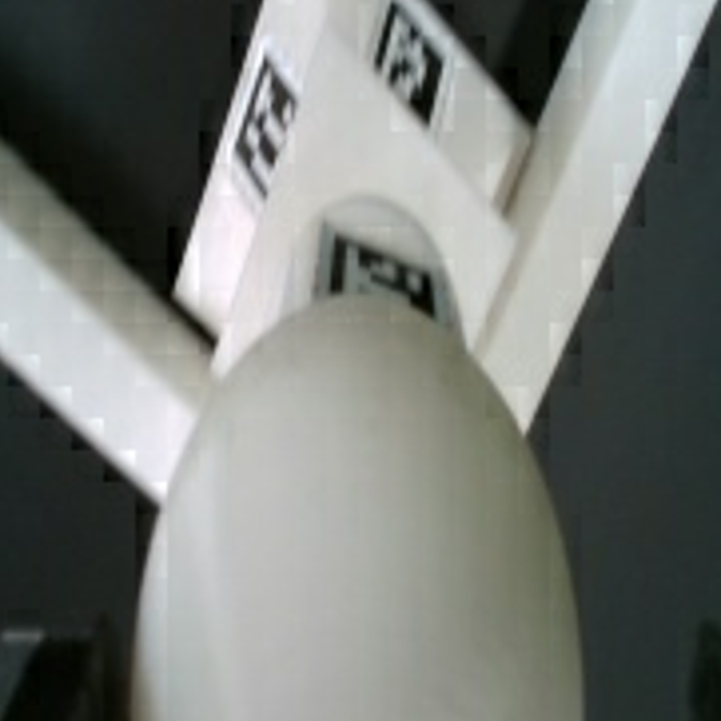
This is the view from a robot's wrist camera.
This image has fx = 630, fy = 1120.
### The surface at (x=360, y=244) and the surface at (x=483, y=113): which of them is farther from the lens?
the surface at (x=483, y=113)

### Guess how far the surface at (x=551, y=348) is from the lens. (Unit: centimeters)
19.1 cm

### What's the distance to the surface at (x=432, y=141) from the camera position in centimeters?
14.5 cm

### Distance to the surface at (x=260, y=252) exceeds distance to the surface at (x=452, y=643) by how much in centimeters?
7.5 cm

### What's the range from the camera to the surface at (x=121, y=113) in centimeters?
19.9 cm

